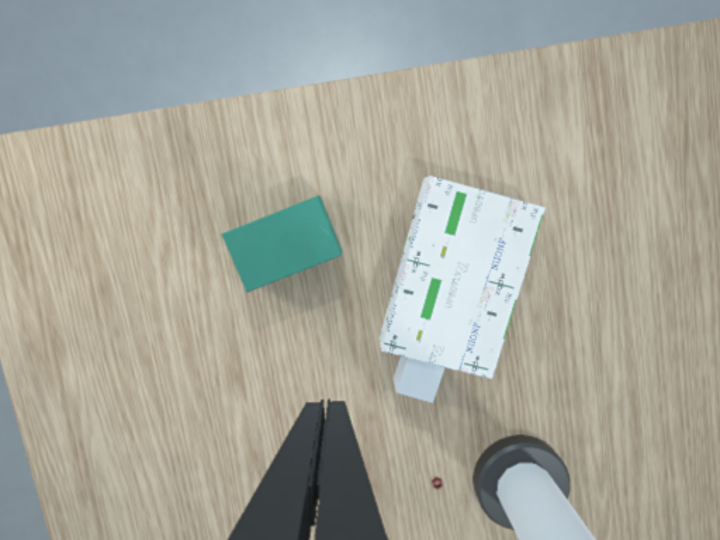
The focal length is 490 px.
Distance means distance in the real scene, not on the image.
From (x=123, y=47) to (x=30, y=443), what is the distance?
1.160 meters

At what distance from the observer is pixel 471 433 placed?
0.476 metres

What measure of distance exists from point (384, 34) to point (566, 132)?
1008 millimetres

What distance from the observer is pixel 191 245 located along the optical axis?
0.447 meters

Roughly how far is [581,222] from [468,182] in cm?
11.1

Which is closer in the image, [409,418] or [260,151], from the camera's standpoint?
[260,151]

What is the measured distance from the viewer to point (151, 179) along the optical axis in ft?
1.441

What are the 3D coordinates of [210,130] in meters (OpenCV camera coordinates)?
(-0.131, -0.122, 0.434)

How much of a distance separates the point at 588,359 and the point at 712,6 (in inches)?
53.58

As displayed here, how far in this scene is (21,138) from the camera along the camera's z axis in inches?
17.04

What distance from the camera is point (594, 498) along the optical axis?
0.487 meters

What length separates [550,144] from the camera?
0.440m

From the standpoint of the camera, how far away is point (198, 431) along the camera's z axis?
471 mm

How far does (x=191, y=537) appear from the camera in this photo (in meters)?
0.485

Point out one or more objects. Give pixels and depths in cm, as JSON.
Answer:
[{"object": "block", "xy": [283, 243], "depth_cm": 41.0}, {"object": "cube", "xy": [418, 378], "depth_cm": 43.2}, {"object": "box", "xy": [459, 276], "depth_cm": 41.4}]

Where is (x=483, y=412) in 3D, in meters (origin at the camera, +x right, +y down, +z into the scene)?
(0.119, 0.138, 0.473)
